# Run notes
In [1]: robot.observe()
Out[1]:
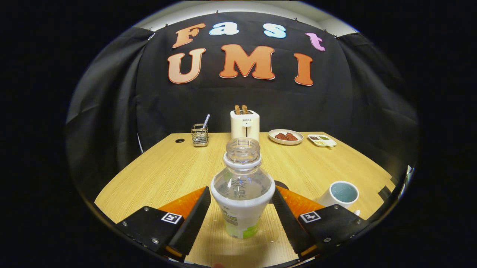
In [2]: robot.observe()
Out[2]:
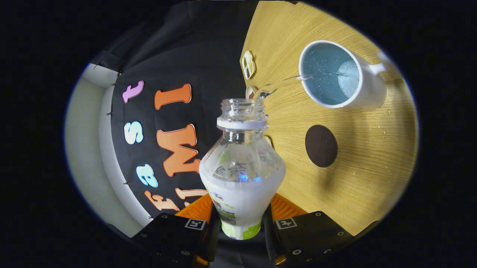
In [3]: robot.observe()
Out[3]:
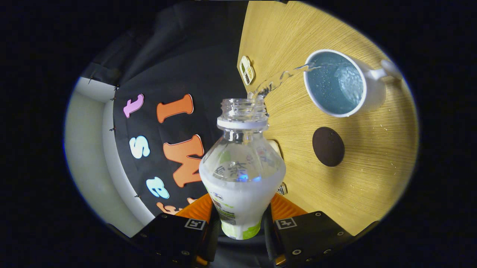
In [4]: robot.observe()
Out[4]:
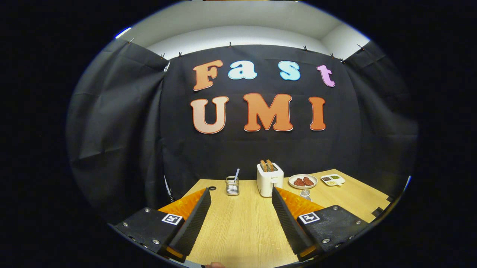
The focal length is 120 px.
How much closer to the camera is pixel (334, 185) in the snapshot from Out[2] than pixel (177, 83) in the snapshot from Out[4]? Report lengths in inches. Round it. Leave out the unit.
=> 25
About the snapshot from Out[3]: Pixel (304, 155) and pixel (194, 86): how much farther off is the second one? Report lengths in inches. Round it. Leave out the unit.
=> 14
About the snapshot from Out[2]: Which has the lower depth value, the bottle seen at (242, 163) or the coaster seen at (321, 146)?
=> bottle
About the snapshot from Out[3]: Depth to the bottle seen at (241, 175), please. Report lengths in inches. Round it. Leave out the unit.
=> 3
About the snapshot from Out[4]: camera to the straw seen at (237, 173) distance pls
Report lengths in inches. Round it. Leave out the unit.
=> 27
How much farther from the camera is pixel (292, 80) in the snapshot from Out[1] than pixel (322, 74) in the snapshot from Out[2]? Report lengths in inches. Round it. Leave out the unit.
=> 23
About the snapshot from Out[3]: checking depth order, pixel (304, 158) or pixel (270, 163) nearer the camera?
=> pixel (270, 163)
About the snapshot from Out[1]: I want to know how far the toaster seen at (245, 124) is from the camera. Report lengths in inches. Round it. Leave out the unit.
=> 18
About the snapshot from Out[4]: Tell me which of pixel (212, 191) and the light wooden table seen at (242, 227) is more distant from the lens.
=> pixel (212, 191)
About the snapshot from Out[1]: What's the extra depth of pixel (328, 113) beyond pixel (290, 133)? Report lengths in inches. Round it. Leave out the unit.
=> 5
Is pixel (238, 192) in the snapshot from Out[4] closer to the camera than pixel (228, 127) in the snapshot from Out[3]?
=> nope
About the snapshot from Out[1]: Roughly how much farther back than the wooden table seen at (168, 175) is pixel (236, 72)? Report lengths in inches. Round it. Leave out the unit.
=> 12
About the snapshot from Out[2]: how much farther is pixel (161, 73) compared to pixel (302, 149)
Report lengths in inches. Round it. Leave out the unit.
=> 13
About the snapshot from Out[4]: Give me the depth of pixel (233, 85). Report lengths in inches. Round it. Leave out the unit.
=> 33
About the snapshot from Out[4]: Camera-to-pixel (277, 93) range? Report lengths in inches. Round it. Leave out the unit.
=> 32
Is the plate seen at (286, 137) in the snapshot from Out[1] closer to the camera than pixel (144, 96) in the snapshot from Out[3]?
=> yep
